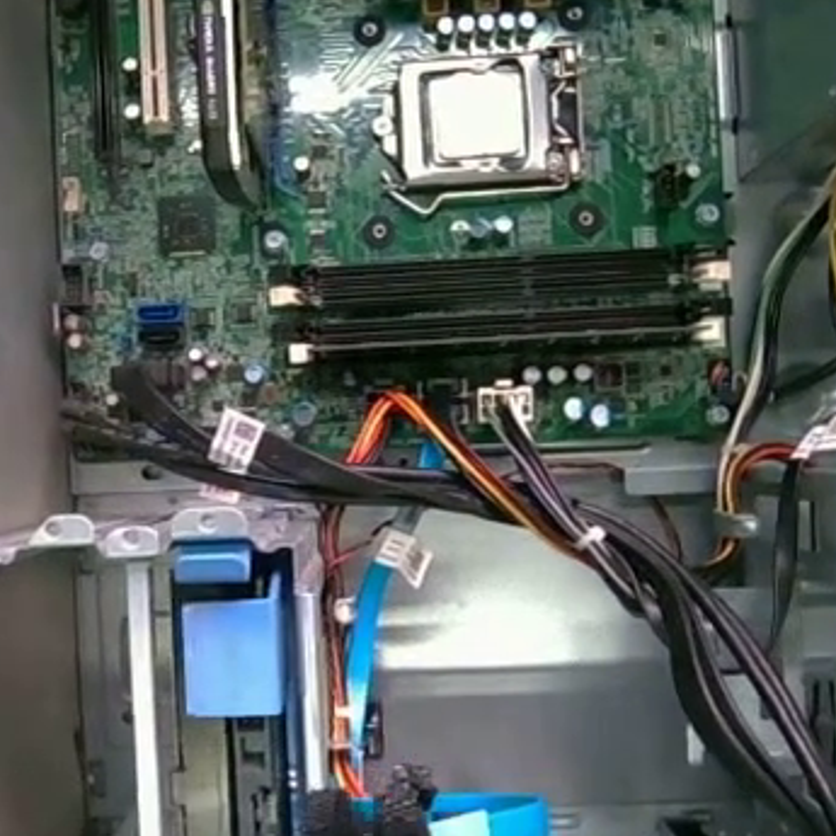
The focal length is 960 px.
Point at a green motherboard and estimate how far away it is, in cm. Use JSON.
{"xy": [388, 115], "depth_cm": 35.2}
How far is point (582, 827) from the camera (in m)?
0.36
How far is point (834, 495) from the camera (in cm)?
26.8
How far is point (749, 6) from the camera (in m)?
0.34
